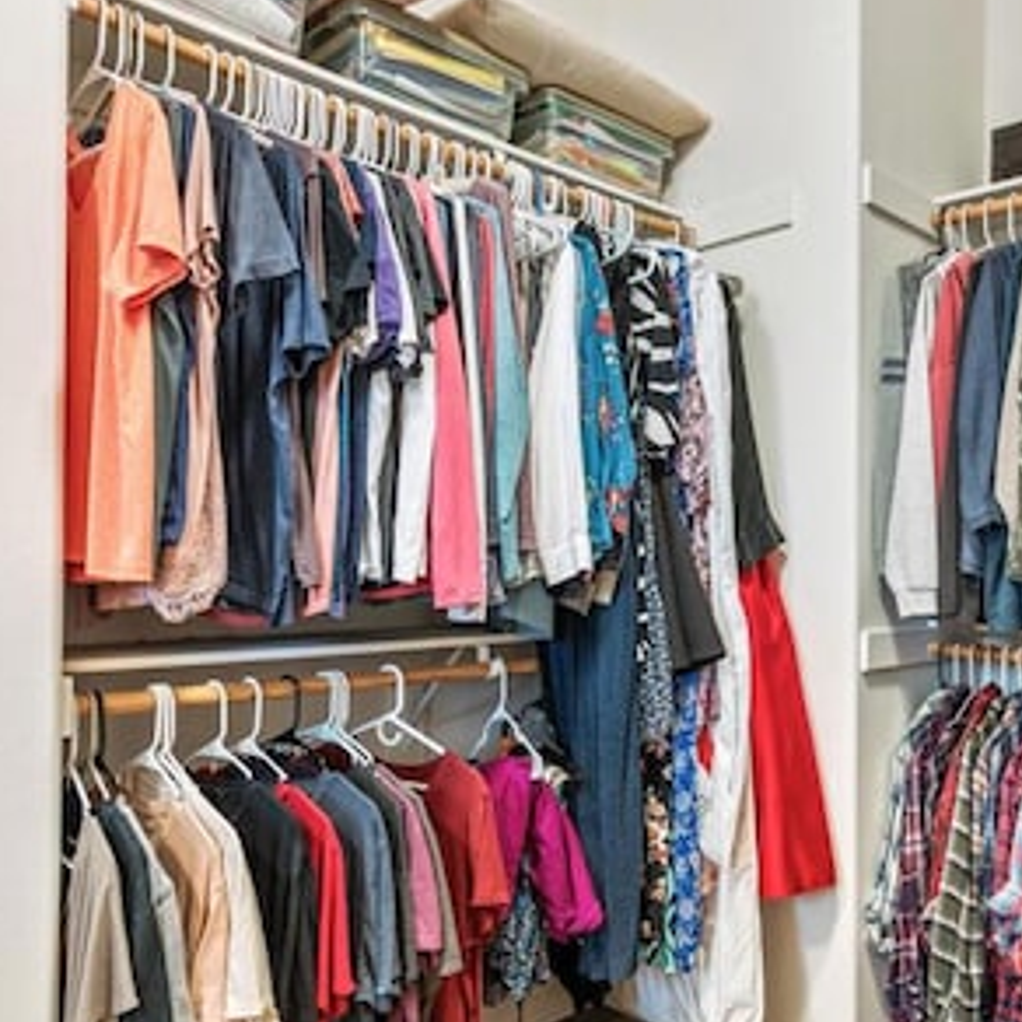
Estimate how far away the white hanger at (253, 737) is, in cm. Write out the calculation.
Edges: (246, 675), (276, 784)
True size ≈ 18.4 cm
Size in the image = √((276 - 246)² + (784 - 675)²) = 113 px
Focal length ≈ 970 px
Depth = focal length × true size / size in the image = 970 × 18.4 / 113 = 157.9 cm
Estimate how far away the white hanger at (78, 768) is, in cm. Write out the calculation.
Edges: (74, 689), (71, 852)
True size ≈ 22.5 cm
Size in the image = √((74 - 71)² + (852 - 689)²) = 163 px
Depth = focal length × true size / size in the image = 970 × 22.5 / 163 = 133.9 cm
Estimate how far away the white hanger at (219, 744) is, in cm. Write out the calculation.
Edges: (214, 678), (237, 771)
True size ≈ 15.1 cm
Size in the image = √((237 - 214)² + (771 - 678)²) = 96 px
Depth = focal length × true size / size in the image = 970 × 15.1 / 96 = 152.6 cm
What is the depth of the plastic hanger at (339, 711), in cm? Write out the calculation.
Edges: (327, 670), (355, 764)
True size ≈ 17.0 cm
Size in the image = √((355 - 327)² + (764 - 670)²) = 98 px
Depth = focal length × true size / size in the image = 970 × 17.0 / 98 = 168.3 cm
